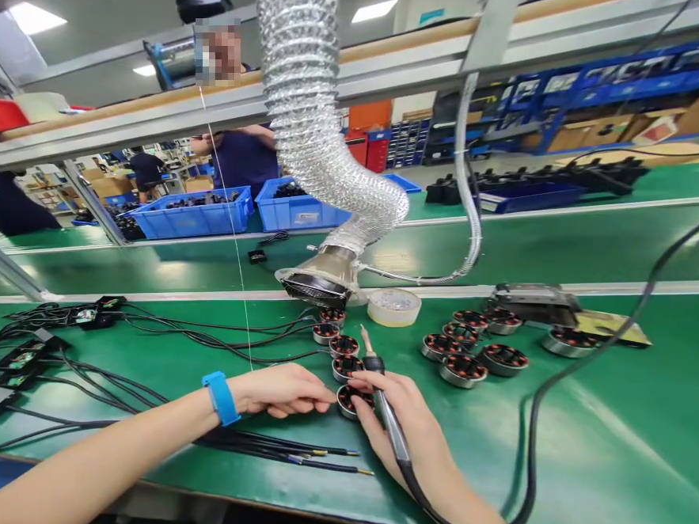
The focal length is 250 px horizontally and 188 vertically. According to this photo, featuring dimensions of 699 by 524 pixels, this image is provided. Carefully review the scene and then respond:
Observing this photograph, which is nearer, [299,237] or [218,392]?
[218,392]

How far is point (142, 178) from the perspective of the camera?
9.330 ft

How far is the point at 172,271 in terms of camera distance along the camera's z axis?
102.0cm

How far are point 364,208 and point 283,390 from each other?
1.216 ft

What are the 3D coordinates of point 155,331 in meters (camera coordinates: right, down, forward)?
(-0.400, 0.203, 0.426)

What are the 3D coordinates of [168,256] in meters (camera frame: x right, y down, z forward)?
(-0.804, -0.037, 0.945)

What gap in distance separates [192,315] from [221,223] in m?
0.55

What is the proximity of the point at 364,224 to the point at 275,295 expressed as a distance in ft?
0.88

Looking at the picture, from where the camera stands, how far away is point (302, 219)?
90.9cm

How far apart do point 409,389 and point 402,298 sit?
0.885ft

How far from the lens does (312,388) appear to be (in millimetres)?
311

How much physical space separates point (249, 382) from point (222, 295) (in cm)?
32.3

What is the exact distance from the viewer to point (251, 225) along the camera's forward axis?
42.87 inches

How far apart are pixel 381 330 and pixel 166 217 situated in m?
0.94

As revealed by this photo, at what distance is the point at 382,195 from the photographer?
0.44m

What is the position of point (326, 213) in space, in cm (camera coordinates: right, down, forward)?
(-8.2, -22.8, 92.2)

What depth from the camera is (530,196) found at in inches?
41.53

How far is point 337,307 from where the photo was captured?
51.0cm

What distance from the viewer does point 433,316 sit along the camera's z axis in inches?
23.54
